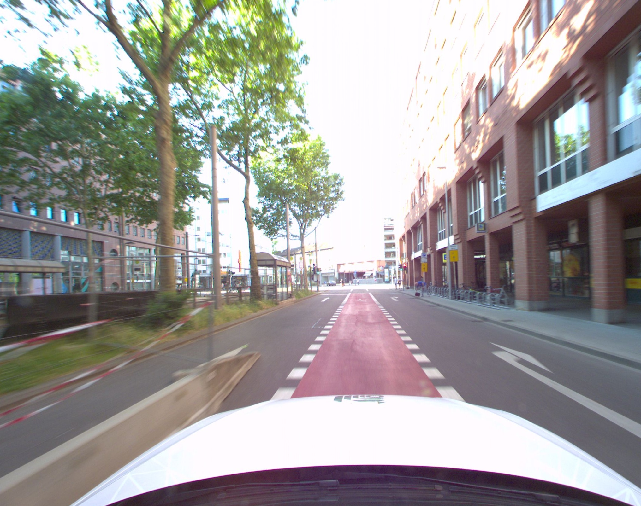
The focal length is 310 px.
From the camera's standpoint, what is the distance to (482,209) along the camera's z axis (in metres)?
16.8

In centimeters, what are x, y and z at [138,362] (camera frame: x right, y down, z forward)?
(-338, 205, 605)

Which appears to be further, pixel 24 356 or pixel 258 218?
pixel 258 218

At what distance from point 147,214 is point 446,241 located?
26974 millimetres

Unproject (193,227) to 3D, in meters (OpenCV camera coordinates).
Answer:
(-32.04, -6.12, 84.74)

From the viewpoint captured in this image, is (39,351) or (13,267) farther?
(13,267)

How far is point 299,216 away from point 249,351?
27401 millimetres

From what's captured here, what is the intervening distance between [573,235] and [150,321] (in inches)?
614

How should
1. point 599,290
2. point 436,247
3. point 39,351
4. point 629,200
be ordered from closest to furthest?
point 39,351, point 599,290, point 629,200, point 436,247

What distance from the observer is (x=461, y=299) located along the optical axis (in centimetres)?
1717

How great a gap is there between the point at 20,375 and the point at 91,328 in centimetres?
218

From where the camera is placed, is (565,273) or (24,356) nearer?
(24,356)

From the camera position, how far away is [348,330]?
9.01 m

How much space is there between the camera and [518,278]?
11.8 m

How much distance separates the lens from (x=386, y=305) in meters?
17.2

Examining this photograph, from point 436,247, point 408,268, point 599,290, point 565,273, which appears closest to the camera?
point 599,290

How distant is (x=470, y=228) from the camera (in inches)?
706

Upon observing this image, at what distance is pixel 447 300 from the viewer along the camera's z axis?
716 inches

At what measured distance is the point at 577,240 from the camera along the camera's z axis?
11.5m

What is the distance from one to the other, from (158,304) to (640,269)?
64.0 ft

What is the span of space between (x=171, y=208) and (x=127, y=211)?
2129 cm

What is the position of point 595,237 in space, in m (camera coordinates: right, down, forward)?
(7.98, -0.46, 8.05)

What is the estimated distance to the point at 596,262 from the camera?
26.2 ft
